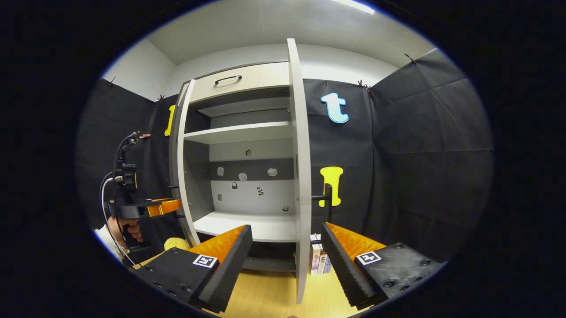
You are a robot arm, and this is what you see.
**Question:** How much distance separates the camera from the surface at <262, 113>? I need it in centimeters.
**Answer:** Approximately 75.4 cm.

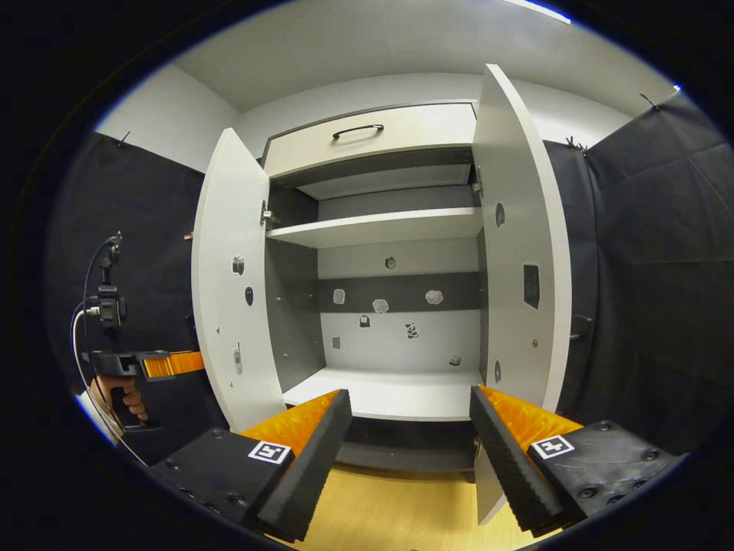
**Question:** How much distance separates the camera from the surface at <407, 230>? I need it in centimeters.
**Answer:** Approximately 58.0 cm.

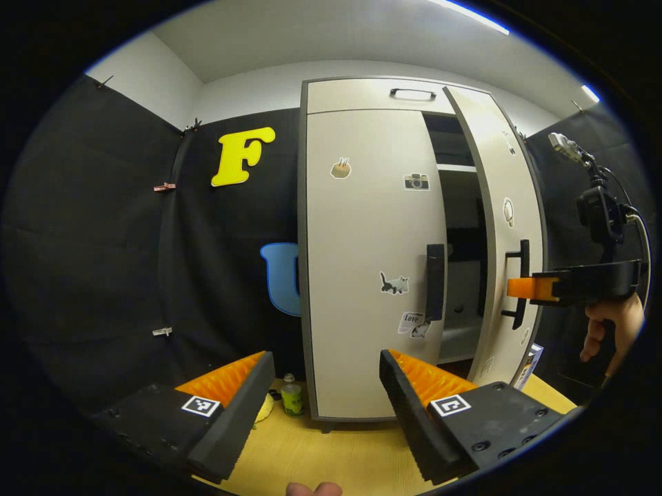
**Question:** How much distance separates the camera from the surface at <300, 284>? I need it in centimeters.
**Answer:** Approximately 39.5 cm.

